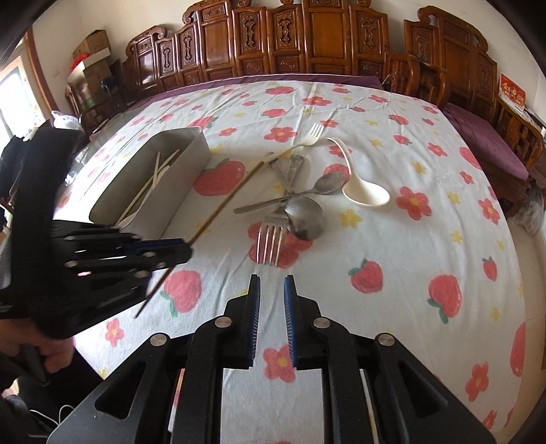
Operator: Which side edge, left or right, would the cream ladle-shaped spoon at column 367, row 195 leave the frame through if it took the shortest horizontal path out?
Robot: Right.
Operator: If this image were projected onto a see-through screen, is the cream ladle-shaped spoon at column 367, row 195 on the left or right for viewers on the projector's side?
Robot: Right.
